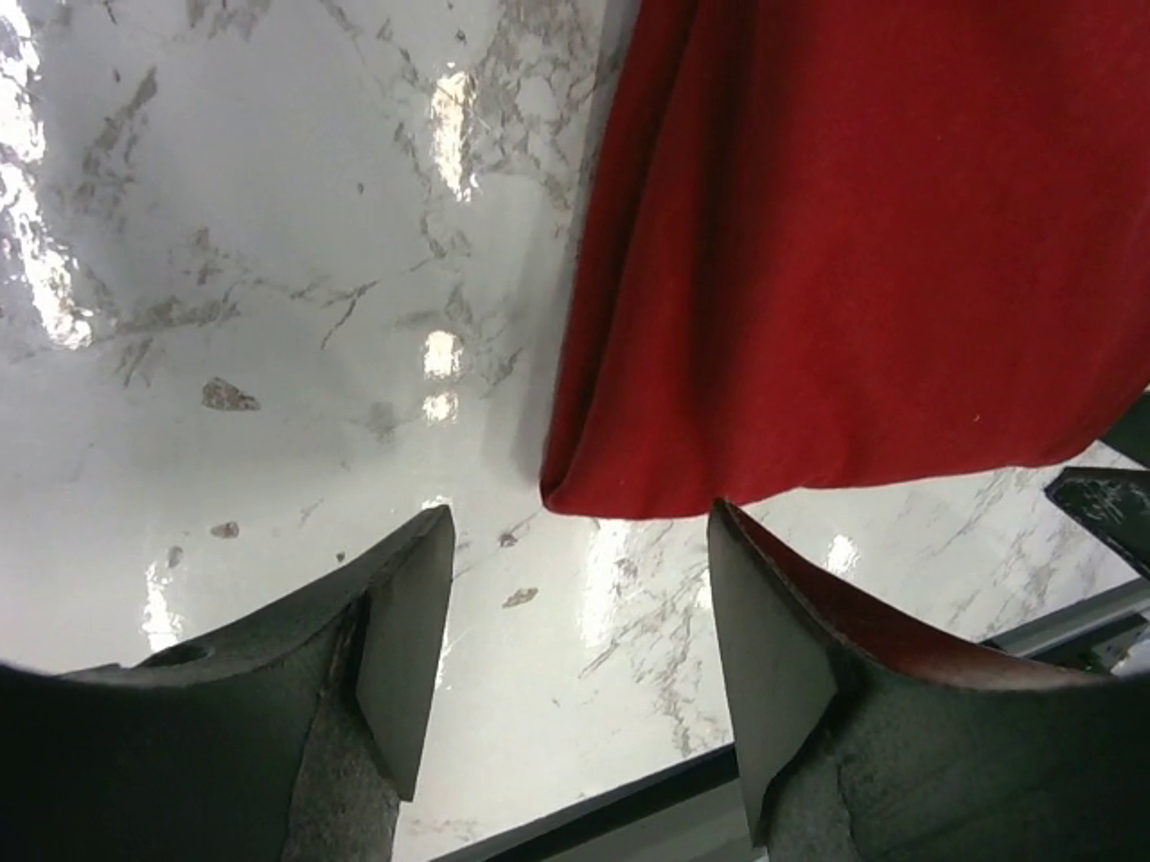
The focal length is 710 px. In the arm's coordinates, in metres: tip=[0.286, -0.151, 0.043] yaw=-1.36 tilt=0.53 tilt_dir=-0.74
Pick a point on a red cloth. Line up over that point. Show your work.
Red cloth: pixel (865, 259)
Going straight down, the gripper lands at: (517, 439)
Error right in the image ≈ 0.076 m
Error up in the image ≈ 0.043 m
Image right, in the arm's axes = (cos(yaw), sin(yaw)) = (cos(-1.36), sin(-1.36)) = (0.209, -0.978)
Image up, in the arm's axes = (-sin(yaw), cos(yaw)) = (0.978, 0.209)
Move = error right × image right + error up × image up = 0.076 × (0.209, -0.978) + 0.043 × (0.978, 0.209) = (0.058, -0.065) m
New position = tip + move = (0.286, -0.151) + (0.058, -0.065) = (0.344, -0.216) m
Distance to move = √(0.058² + (-0.065)²) = 0.087 m
Lined up already (within 0.02 m)? 0.087 ≥ 0.02, so no
